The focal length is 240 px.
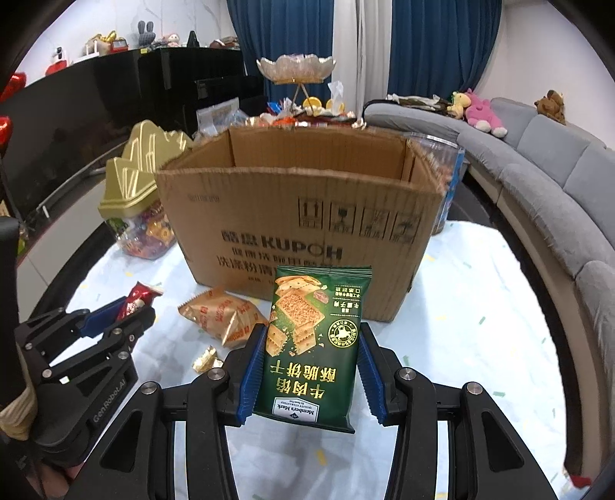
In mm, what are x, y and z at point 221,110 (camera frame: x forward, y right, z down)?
(468, -222, -382)

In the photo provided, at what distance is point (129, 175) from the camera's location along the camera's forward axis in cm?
24.0

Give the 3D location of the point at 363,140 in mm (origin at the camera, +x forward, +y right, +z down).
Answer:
(242, 60, -144)

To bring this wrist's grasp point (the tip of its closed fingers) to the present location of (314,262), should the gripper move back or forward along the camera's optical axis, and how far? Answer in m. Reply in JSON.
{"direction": "forward", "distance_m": 0.063}

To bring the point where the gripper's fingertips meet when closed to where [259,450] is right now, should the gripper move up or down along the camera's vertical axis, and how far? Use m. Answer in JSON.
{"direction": "down", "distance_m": 0.114}

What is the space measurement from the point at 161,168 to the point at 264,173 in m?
0.112

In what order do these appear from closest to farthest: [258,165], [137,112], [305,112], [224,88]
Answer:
[258,165], [305,112], [137,112], [224,88]

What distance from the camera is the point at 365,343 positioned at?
0.100m

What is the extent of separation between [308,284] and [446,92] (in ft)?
9.334

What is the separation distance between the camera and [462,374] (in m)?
0.184

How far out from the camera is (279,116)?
1.794 feet

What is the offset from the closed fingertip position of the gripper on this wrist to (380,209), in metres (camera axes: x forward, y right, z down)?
(0.014, 0.043, -0.071)

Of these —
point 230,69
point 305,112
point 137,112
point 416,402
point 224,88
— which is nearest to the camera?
point 416,402

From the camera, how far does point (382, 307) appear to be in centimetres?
21.6

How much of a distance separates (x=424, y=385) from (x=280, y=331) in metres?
0.070

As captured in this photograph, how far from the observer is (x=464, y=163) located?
128.1 centimetres

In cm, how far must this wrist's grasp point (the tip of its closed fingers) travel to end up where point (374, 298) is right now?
9.7

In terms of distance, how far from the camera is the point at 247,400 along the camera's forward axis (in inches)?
2.87

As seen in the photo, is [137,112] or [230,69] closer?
[137,112]

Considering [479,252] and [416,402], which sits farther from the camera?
[479,252]

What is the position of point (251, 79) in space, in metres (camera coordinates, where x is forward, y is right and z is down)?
(1.761, -0.594, -1.838)

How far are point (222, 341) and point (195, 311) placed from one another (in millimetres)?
42

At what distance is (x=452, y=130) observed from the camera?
53.42 inches

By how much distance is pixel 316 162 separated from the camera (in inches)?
10.82

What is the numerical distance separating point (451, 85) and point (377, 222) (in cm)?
280.5

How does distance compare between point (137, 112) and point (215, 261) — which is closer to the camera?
point (215, 261)

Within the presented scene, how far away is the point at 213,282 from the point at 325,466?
0.222 m
